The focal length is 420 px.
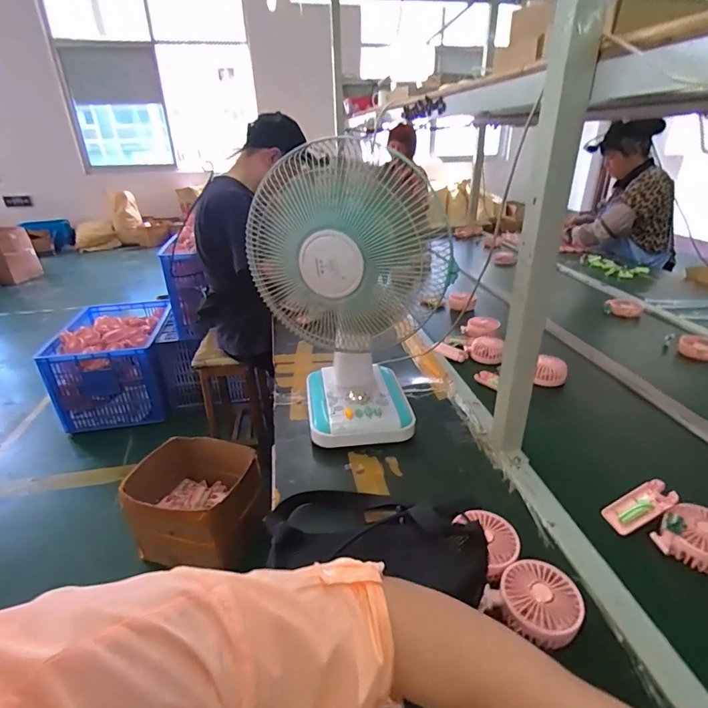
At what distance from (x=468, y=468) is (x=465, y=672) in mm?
429

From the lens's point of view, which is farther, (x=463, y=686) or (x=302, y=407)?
(x=302, y=407)

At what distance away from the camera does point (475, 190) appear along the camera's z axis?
220.1cm

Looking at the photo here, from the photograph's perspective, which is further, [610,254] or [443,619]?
[610,254]

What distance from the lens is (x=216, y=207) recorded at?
131.0 cm

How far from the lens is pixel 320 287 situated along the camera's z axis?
63.3 cm

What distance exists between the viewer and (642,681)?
440 millimetres

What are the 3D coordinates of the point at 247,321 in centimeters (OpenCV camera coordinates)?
(-36.0, -10.9, 141.3)

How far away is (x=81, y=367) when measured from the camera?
183.8 cm

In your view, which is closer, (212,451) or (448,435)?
(448,435)

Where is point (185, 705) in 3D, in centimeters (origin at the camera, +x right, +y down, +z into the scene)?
(-8.0, 16.7, 19.9)

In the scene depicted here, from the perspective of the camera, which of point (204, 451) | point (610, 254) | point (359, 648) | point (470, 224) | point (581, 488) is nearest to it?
point (359, 648)

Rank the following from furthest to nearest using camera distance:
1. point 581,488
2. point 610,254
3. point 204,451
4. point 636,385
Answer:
point 610,254 > point 204,451 > point 636,385 > point 581,488

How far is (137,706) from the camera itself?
187mm

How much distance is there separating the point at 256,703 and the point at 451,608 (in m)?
0.184

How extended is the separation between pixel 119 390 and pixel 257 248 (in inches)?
61.53

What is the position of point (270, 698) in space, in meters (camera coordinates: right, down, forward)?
(-0.047, 0.196, 0.237)

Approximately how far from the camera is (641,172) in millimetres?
1632

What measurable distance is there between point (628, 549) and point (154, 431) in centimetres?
195.6

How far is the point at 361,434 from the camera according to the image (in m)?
0.760

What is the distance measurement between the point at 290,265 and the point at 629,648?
690 millimetres

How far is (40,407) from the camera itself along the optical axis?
6.896 feet

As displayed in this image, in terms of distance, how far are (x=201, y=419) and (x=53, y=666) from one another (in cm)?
202.6
